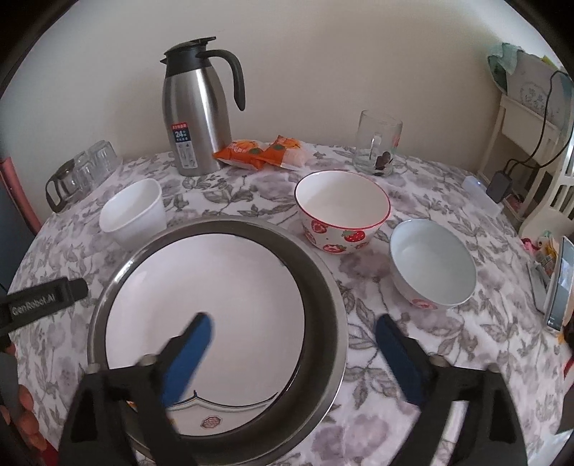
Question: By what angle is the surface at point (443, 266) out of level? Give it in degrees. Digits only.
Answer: 39

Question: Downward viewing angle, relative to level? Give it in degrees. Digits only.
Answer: 46

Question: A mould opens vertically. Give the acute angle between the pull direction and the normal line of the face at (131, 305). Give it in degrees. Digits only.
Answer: 45

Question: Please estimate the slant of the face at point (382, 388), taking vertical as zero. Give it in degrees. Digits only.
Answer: 90

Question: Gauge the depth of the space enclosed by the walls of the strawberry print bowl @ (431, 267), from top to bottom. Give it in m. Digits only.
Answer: 0.04

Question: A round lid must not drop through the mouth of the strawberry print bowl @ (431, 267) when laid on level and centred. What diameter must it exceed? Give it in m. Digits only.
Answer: 0.11

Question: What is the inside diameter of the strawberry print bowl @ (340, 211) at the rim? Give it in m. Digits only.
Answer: 0.11

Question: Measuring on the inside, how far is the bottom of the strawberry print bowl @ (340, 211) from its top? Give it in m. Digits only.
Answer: 0.05

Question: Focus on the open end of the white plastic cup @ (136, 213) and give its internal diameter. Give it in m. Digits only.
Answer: 0.11

